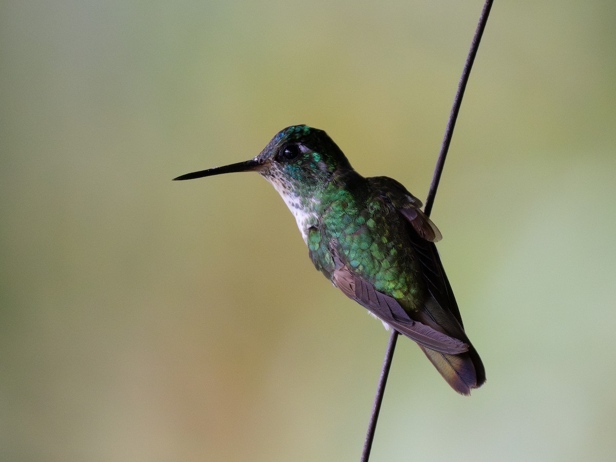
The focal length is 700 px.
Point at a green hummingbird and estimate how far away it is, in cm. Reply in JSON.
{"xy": [368, 243], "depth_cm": 15.1}
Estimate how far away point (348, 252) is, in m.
0.152
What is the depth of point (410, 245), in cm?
15.3
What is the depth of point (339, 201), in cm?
15.8
